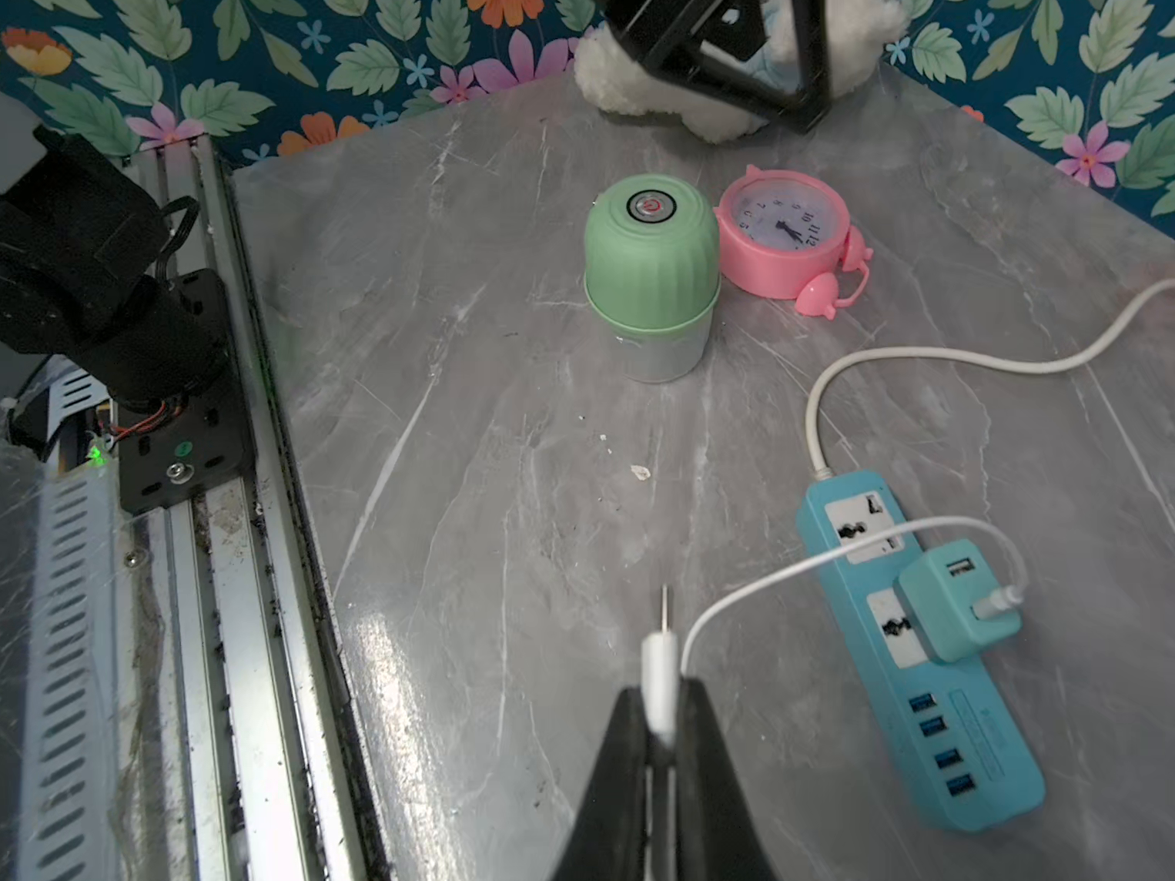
Is the meat grinder nearer the camera than the teal USB adapter, or is it the reverse? Answer: The teal USB adapter
Which has the lower depth value, the charge plug or the thick white lead? Answer: The charge plug
Would a ruler show the teal USB adapter as wider than 72 mm? Return a boolean. Answer: False
What is the distance between the camera and the teal power strip (millimetres)? Answer: 236 mm
please estimate depth for the pink alarm clock
Use millimetres. Answer: 420 mm
Measure the straight-line distance from the pink alarm clock at column 785, row 236 to the charge plug at column 659, row 670. Use millimetres. Answer: 392 mm
